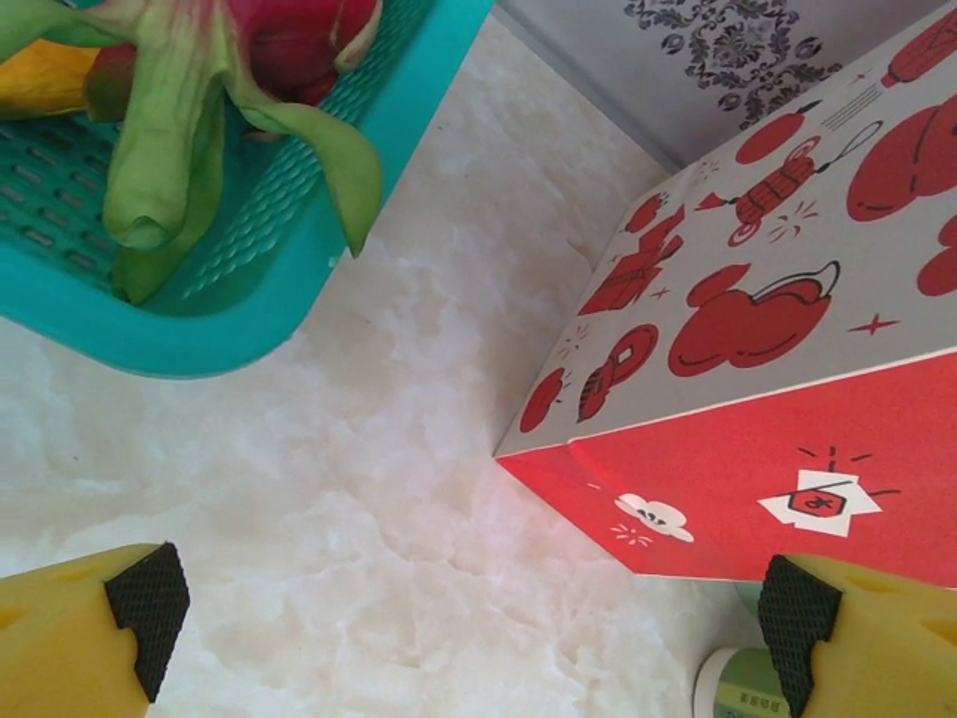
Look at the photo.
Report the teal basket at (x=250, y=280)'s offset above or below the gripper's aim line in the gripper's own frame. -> 2.5 centimetres up
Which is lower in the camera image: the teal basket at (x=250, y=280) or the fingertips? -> the fingertips
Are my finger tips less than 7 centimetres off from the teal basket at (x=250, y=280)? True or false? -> false
